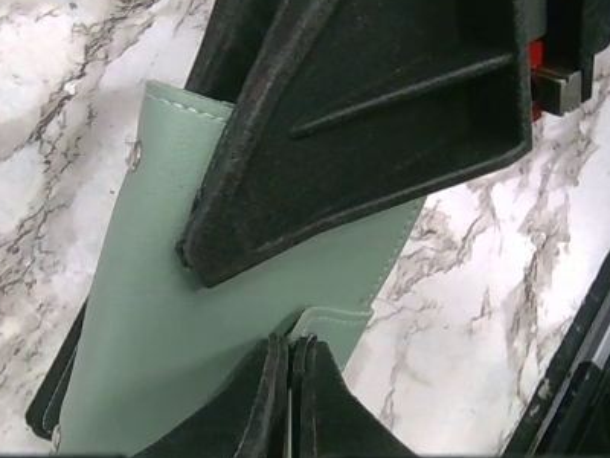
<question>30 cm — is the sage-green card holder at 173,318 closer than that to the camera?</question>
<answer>yes</answer>
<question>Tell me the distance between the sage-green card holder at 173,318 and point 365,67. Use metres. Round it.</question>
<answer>The sage-green card holder at 173,318 and point 365,67 are 0.07 m apart.</answer>
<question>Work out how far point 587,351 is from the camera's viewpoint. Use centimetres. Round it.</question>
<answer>The range from the camera to point 587,351 is 39 cm.</answer>
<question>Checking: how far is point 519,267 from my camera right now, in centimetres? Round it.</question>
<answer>The distance between the lens and point 519,267 is 39 cm.</answer>
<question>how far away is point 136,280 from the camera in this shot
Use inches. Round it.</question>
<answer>The range from the camera to point 136,280 is 5 in.</answer>
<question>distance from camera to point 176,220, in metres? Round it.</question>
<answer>The estimated depth of point 176,220 from the camera is 0.13 m.</answer>
